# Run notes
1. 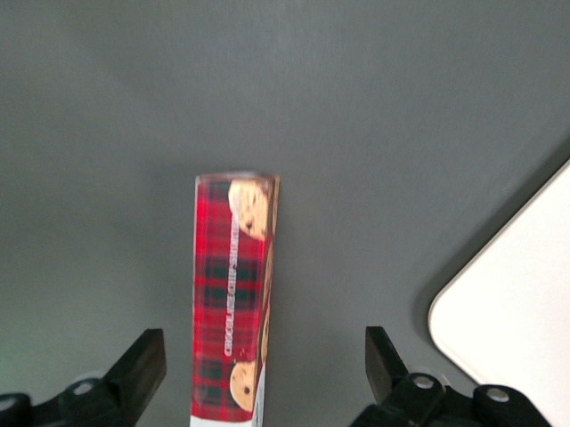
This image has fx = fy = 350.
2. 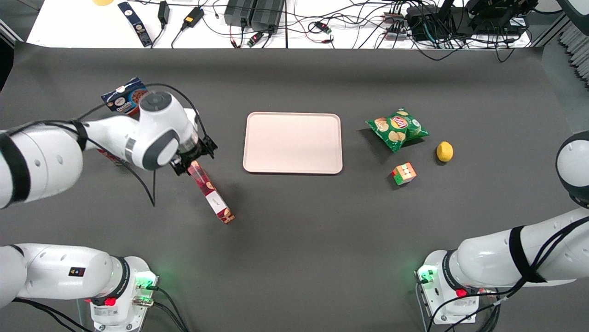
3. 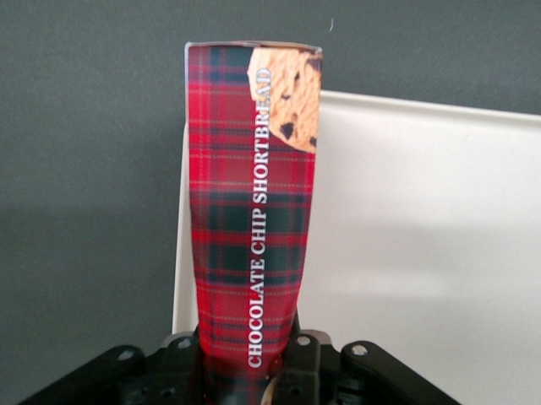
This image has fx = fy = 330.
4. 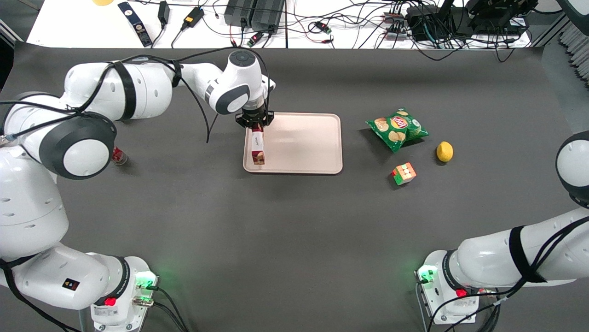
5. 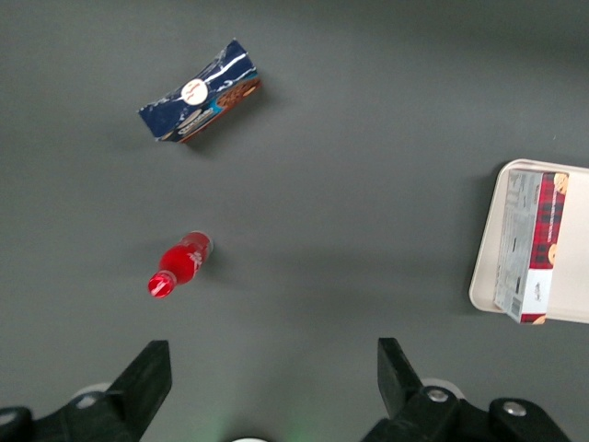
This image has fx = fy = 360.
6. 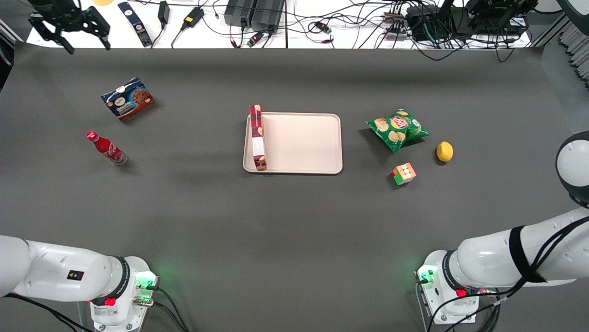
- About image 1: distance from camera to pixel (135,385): 12.1 centimeters
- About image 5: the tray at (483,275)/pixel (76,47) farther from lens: the tray at (483,275)
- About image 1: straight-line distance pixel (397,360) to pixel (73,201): 28.1 centimeters
